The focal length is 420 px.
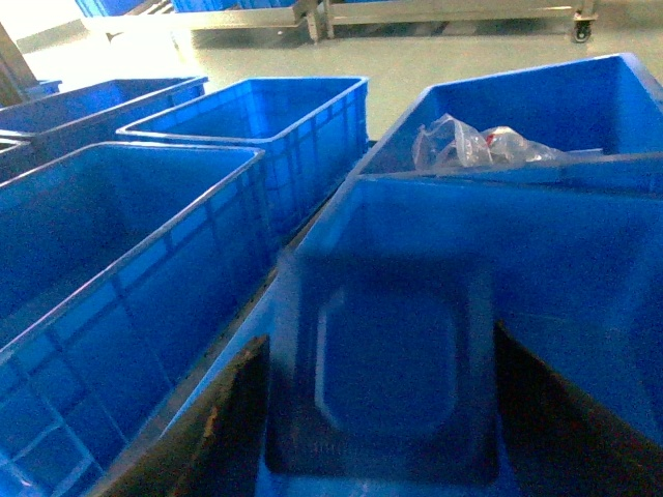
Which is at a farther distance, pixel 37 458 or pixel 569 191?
pixel 569 191

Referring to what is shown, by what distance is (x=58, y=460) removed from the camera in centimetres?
32.6

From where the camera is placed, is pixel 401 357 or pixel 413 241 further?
pixel 413 241

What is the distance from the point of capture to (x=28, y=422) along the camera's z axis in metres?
0.300

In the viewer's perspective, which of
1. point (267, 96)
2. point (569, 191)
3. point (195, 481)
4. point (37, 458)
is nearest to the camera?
point (195, 481)

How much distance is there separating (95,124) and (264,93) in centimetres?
37.4

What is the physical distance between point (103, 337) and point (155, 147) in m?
0.363

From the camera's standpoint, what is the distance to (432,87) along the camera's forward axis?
0.831m

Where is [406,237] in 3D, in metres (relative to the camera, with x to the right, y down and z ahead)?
(0.077, -0.024, 0.484)

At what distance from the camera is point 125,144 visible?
0.636 metres

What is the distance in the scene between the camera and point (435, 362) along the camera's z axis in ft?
0.260

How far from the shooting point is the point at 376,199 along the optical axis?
0.470 m

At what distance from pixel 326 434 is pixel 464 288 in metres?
0.039

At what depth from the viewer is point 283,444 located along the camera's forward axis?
0.083 meters

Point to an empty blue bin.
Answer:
(414, 269)

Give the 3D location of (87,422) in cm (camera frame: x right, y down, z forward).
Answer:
(-20.7, 13.5, 34.2)

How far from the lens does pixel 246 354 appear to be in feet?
0.275

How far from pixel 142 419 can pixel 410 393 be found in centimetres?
39.9
